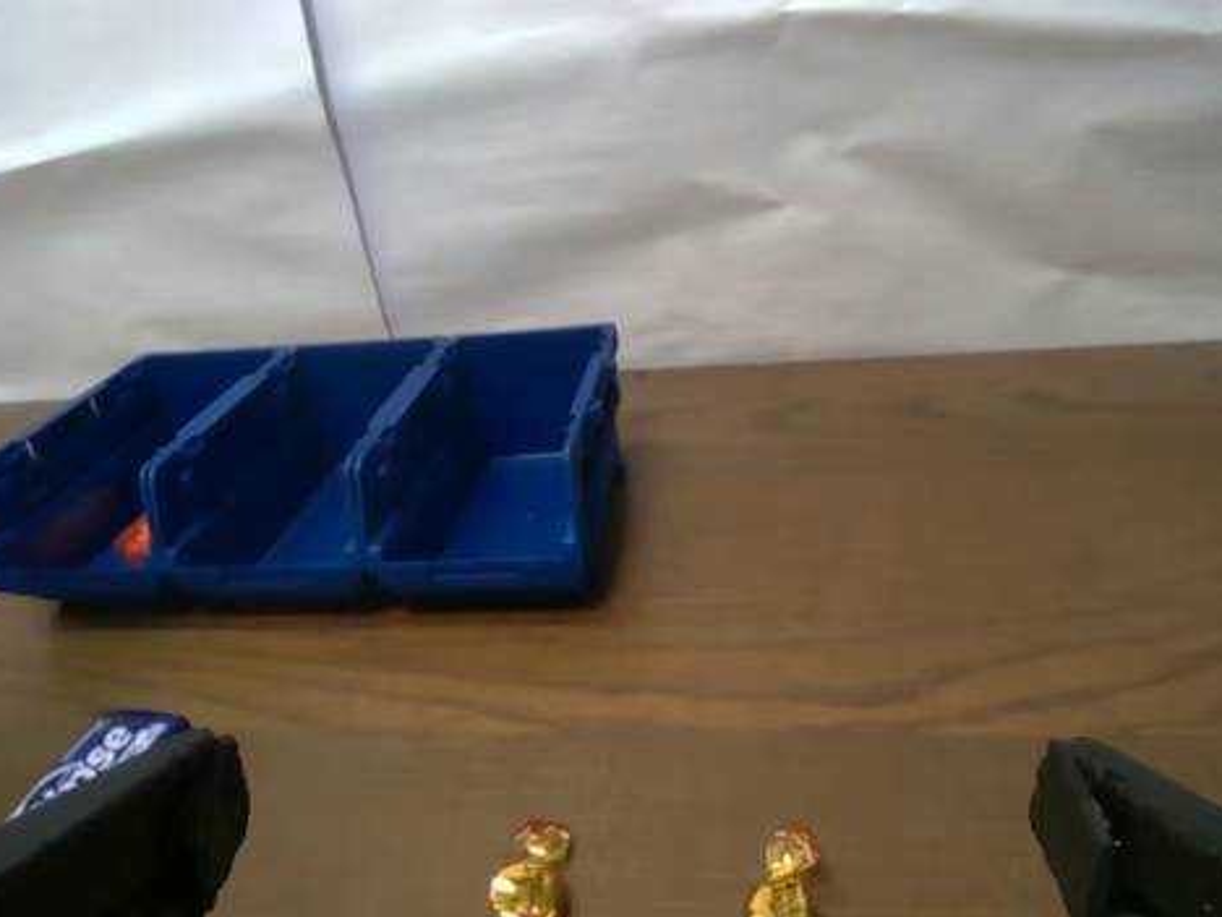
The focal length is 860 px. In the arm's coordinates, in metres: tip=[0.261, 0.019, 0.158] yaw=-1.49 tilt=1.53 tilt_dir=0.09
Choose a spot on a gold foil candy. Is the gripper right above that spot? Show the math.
Gold foil candy: pixel (528, 886)
Going straight down, the gripper lands: below the picture
Error right in the picture ~ -0.057 m
Error up in the picture ~ 0.091 m
Picture right, in the arm's axes = (cos(yaw), sin(yaw)) = (cos(-1.49), sin(-1.49)) = (0.081, -0.997)
Picture up, in the arm's axes = (-sin(yaw), cos(yaw)) = (0.997, 0.081)
Move = error right * picture right + error up * picture up = -0.057 * (0.081, -0.997) + 0.091 * (0.997, 0.081) = (0.086, 0.064) m
New position = tip + move = (0.261, 0.019) + (0.086, 0.064) = (0.347, 0.083) m
Distance to move = sqrt(0.086**2 + 0.064**2) = 0.107 m
Lined up (within 0.02 m)? 0.107 >= 0.02, so no
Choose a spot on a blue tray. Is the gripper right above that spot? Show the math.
Blue tray: pixel (471, 442)
Going straight down, the gripper lands: below the picture
Error right in the picture ~ -0.126 m
Error up in the picture ~ 0.362 m
Picture right, in the arm's axes = (cos(yaw), sin(yaw)) = (cos(-1.49), sin(-1.49)) = (0.081, -0.997)
Picture up, in the arm's axes = (-sin(yaw), cos(yaw)) = (0.997, 0.081)
Move = error right * picture right + error up * picture up = -0.126 * (0.081, -0.997) + 0.362 * (0.997, 0.081) = (0.351, 0.155) m
New position = tip + move = (0.261, 0.019) + (0.351, 0.155) = (0.612, 0.174) m
Distance to move = sqrt(0.351**2 + 0.155**2) = 0.384 m
Lined up (within 0.02 m)? 0.384 >= 0.02, so no
